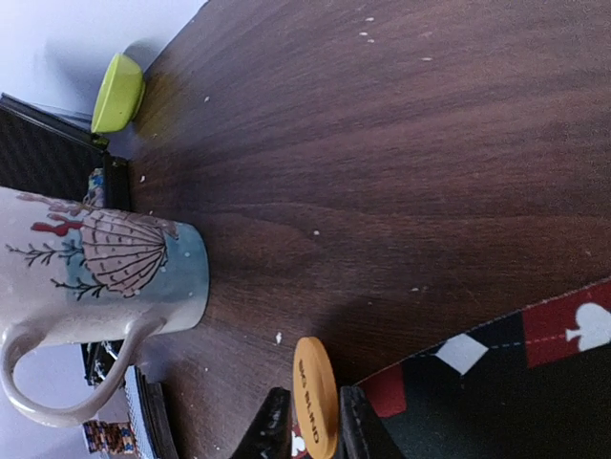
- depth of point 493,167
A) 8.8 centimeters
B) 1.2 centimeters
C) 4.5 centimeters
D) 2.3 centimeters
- A
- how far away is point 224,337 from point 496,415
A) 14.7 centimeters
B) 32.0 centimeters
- A
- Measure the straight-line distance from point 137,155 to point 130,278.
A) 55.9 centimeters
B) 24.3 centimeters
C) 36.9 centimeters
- B
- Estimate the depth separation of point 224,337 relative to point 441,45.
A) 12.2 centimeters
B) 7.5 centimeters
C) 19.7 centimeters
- B
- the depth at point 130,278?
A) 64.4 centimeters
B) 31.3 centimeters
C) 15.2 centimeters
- C
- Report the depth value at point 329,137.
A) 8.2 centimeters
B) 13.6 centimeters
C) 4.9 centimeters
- B
